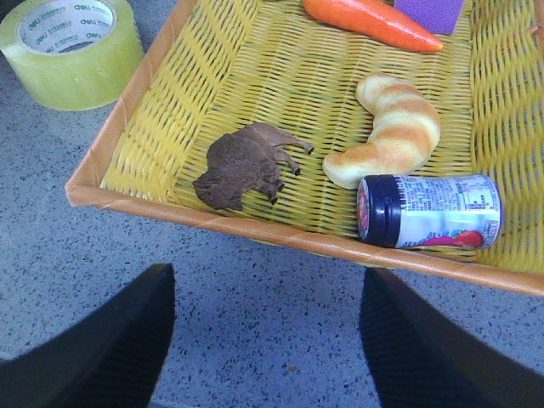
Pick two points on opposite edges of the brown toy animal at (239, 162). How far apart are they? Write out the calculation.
Real size ≈ 6.0 cm
Edges: (210, 146), (282, 187)
Size in the image = √((282 - 210)² + (187 - 146)²) = 83 px
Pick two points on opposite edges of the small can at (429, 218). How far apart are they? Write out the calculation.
Real size ≈ 4.3 cm
Edges: (429, 177), (429, 245)
Size in the image = 245 - 177 = 68 px
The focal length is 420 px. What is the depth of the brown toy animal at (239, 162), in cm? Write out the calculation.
Depth = focal length · real size / size in the image = 420 · 6.0 / 83 = 30.4 cm
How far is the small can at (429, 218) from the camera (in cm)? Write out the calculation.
Depth = focal length · real size / size in the image = 420 · 4.3 / 68 = 26.6 cm
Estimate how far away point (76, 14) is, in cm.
38.5
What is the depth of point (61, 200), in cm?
31.3
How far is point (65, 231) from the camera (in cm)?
29.9
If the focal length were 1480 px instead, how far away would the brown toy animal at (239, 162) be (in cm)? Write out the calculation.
Depth = focal length · real size / size in the image = 1480 · 6.0 / 83 = 107.0 cm
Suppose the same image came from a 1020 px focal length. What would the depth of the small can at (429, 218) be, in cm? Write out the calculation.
Depth = focal length · real size / size in the image = 1020 · 4.3 / 68 = 64.5 cm
